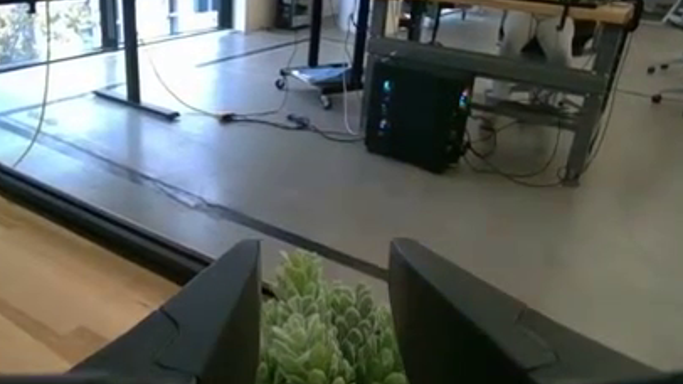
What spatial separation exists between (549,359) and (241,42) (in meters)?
5.27

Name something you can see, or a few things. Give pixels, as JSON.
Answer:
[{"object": "spiky grey-green ball", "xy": [313, 371]}]

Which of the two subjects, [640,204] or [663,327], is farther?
[640,204]

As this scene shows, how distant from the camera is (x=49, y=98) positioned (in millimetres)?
3289

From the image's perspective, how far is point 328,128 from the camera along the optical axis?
3224 mm

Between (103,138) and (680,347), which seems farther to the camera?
(103,138)

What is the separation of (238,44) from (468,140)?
267.2cm

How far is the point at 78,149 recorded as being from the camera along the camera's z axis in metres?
2.67

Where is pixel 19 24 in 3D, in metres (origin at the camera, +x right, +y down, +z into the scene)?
(-2.267, -1.178, 3.553)

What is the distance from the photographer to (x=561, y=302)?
196.5 centimetres

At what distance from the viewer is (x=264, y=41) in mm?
5191

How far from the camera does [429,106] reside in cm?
282.2

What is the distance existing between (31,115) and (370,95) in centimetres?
197.8

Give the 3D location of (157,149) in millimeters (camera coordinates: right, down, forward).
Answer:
(-966, -225, 2764)

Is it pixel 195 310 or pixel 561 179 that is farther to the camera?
pixel 561 179

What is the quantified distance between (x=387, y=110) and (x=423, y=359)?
2894 millimetres

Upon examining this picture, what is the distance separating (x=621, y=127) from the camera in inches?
148.91

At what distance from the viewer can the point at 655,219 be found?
258.6 centimetres
